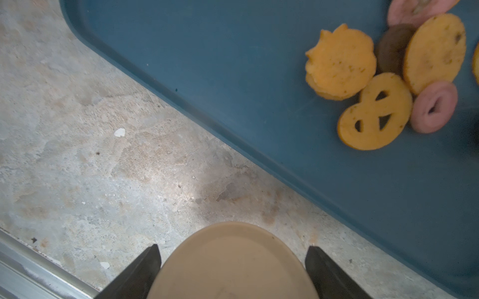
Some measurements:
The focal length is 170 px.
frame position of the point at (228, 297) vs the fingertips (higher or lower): lower
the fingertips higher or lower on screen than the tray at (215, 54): lower
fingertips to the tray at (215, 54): 12.6 cm
